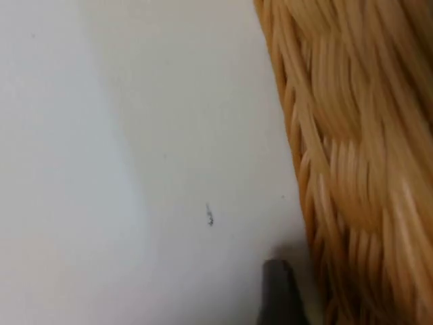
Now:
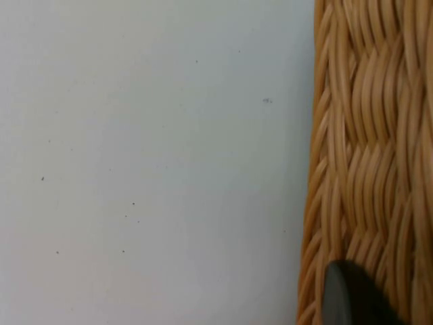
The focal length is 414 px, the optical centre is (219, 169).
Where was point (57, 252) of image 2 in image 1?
out of view
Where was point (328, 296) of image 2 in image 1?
on the gripper
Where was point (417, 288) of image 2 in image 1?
on the gripper
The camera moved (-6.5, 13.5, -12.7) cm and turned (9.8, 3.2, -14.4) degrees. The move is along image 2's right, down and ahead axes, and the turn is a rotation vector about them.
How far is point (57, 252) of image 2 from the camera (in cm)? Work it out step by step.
In image 1: out of view, so can't triangulate
Depth: about 17.4 cm
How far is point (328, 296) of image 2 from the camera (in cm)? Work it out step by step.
In image 1: it moves with the camera, so can't triangulate
Depth: about 11.5 cm
